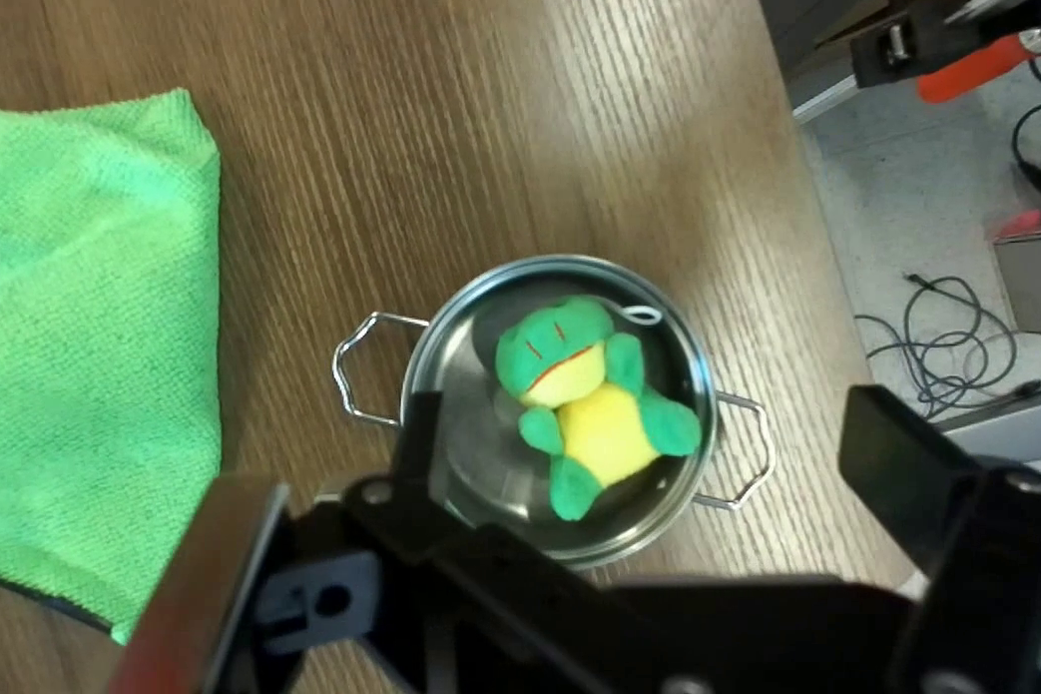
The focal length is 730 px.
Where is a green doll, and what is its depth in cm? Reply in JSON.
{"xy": [605, 424], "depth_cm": 23.7}
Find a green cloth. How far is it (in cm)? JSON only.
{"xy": [65, 314], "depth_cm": 22.5}
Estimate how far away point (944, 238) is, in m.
1.196
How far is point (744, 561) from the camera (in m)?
0.273
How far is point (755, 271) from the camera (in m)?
0.271
